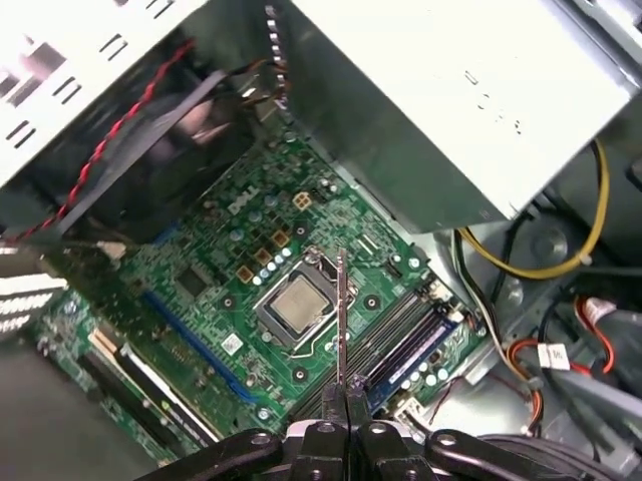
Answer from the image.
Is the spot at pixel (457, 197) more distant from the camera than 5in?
Yes.

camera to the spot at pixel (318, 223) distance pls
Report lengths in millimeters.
296mm.

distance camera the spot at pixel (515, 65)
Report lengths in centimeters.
15.8cm.

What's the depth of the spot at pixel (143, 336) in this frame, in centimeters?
23.8cm.

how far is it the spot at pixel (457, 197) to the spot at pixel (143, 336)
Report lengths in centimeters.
19.3cm.

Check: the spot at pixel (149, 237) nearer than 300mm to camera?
Yes.

